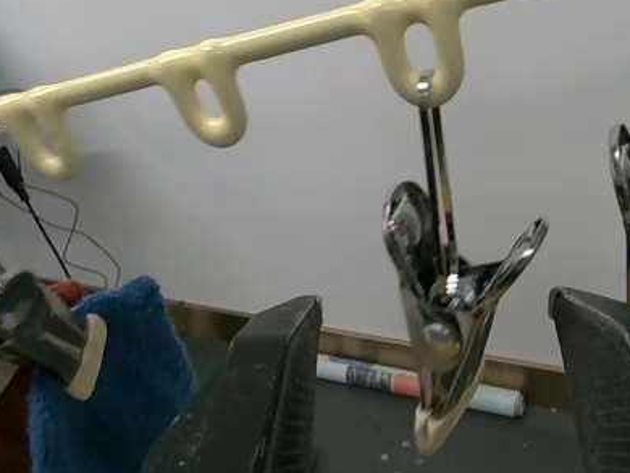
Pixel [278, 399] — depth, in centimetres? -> 7.3 cm
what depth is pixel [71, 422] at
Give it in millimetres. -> 165 mm
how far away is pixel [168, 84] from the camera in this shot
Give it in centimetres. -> 15.7 cm
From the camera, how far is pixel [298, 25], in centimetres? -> 14.4 cm
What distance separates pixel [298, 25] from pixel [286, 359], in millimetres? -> 90 mm
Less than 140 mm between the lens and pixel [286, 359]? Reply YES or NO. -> YES
